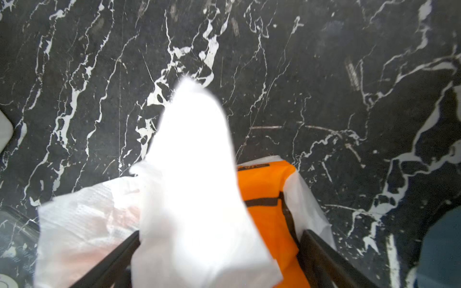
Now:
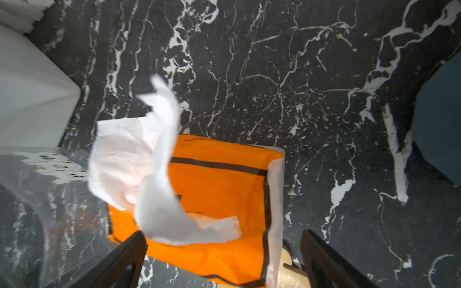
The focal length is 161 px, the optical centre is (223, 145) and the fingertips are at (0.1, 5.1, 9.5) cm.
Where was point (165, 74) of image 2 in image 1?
[137, 137]
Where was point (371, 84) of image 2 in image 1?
[377, 209]
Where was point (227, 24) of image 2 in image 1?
[223, 96]
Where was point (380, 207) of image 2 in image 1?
out of view
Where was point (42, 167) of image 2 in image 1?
out of view
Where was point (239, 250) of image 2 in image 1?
out of view
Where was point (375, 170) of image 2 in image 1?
out of view
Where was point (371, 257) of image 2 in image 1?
out of view
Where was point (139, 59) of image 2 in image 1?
[104, 108]
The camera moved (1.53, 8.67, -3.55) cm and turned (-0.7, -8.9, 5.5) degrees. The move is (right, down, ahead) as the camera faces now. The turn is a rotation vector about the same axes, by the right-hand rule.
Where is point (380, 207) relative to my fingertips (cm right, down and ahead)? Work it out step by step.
Match in image 1: out of view, so can't triangulate
Depth by eye ≈ 14.5 cm
Right of the camera ≈ 14.1 cm
Down from the camera ≈ 5.2 cm
From the fingertips = (right, down, depth) - fingertips = (14.1, 5.2, 14.5) - (0.1, 5.1, 9.5) = (14.0, 0.1, 5.0) cm
Would closing now pinch that exact spot? no
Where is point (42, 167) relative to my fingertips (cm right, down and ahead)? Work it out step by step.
Match in image 1: out of view, so can't triangulate
Depth by eye ≈ 17.6 cm
Right of the camera ≈ -19.8 cm
Down from the camera ≈ 2.2 cm
From the fingertips = (right, down, depth) - fingertips = (-19.8, 2.2, 17.6) - (0.1, 5.1, 9.5) = (-19.9, -2.9, 8.1) cm
Would closing now pinch that exact spot? no
